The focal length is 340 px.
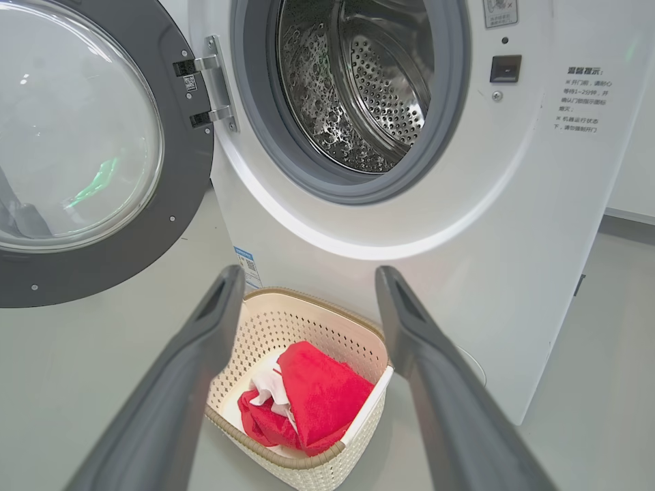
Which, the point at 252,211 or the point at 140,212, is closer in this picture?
the point at 140,212

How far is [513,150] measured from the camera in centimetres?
29.0

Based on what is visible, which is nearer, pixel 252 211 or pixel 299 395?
pixel 299 395

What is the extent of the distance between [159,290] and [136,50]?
0.585 meters

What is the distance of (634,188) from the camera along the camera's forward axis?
69.2 cm

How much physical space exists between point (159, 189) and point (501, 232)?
0.397m

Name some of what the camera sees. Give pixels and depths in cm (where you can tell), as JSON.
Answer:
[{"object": "perforated steel drum", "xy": [364, 82]}, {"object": "grey rubber gasket", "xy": [453, 101], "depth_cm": 30.6}]

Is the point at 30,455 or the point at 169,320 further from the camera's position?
the point at 169,320

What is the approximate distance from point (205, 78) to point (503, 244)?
0.399 m

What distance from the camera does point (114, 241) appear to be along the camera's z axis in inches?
15.67

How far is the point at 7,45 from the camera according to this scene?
0.976ft

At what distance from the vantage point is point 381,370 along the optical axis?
1.400 ft

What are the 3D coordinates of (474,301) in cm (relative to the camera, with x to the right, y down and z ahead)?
(15.4, 6.0, 36.6)

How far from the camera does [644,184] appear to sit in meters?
0.679

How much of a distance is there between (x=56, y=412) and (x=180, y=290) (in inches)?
14.08

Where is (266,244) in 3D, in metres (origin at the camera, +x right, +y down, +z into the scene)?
(-0.107, -0.002, 0.566)

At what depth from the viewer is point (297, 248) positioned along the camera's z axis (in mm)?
510

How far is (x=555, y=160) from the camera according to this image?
268 mm
